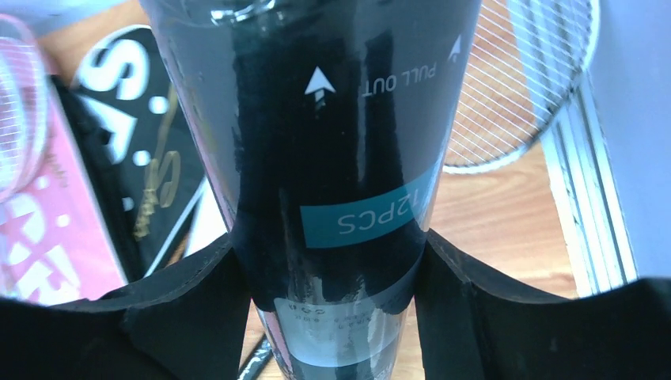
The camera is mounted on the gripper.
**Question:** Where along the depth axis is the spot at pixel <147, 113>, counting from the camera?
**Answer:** approximately 0.421 meters

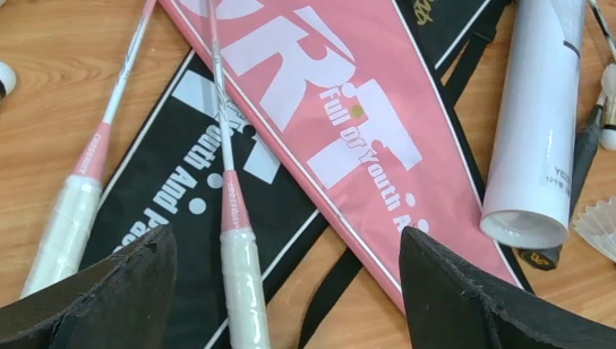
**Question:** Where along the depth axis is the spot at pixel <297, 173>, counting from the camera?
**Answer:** approximately 0.381 meters

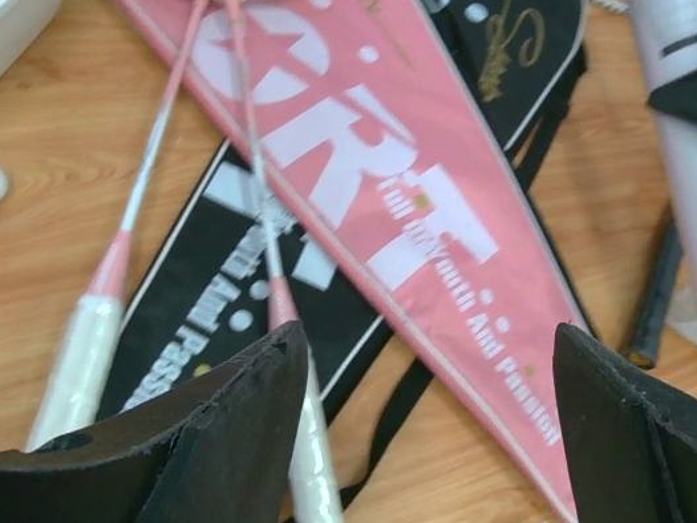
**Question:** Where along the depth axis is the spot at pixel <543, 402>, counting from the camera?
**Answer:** approximately 0.397 meters

